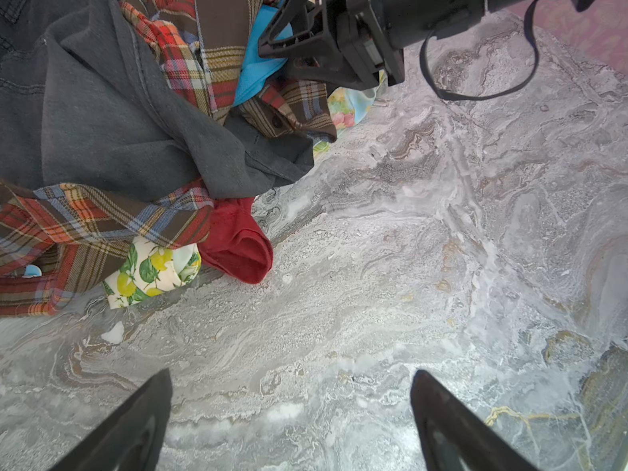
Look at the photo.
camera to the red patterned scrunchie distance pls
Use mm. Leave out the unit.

Not in view

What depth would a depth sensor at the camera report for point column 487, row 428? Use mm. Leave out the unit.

71

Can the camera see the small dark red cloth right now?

Yes

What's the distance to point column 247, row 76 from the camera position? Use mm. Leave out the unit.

237

